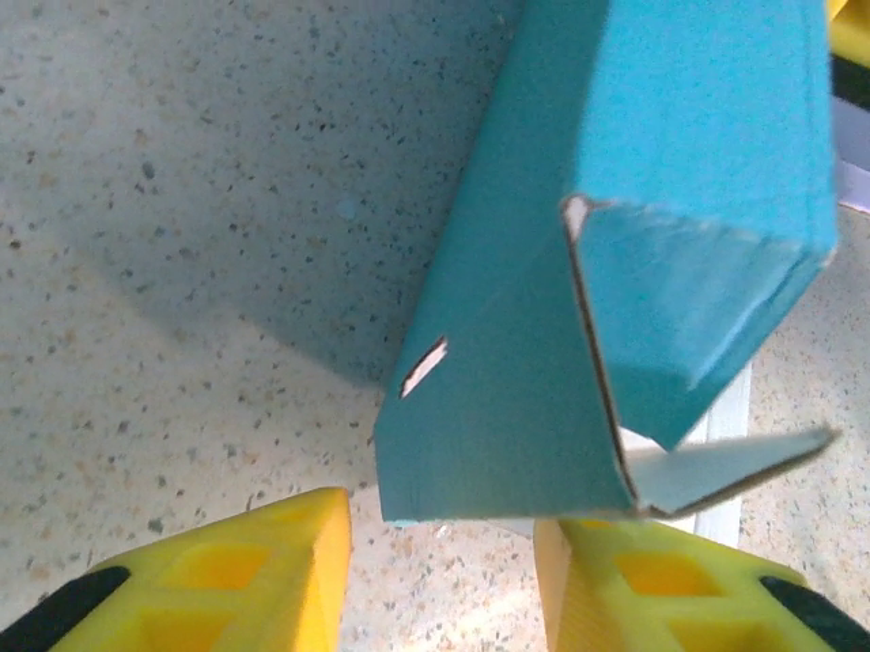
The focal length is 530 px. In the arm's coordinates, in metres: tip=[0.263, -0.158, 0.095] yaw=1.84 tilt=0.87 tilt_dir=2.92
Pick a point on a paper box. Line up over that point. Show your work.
Paper box: pixel (642, 224)
Going straight down, the gripper lands at: (442, 519)
Error right in the picture ≈ -0.006 m (measured parallel to the ground, though from here the point appears right of the landing spot)
Error up in the picture ≈ 0.033 m
Picture right, in the arm's axes = (cos(yaw), sin(yaw)) = (cos(1.84), sin(1.84)) = (-0.266, 0.964)
Picture up, in the arm's axes = (-sin(yaw), cos(yaw)) = (-0.964, -0.266)
Move = error right × picture right + error up × picture up = -0.006 × (-0.266, 0.964) + 0.033 × (-0.964, -0.266) = (-0.030, -0.015) m
New position = tip + move = (0.263, -0.158) + (-0.030, -0.015) = (0.233, -0.173) m
Distance to move = √((-0.030)² + (-0.015)²) = 0.034 m
Lined up already (within 0.02 m)? 0.034 ≥ 0.02, so no
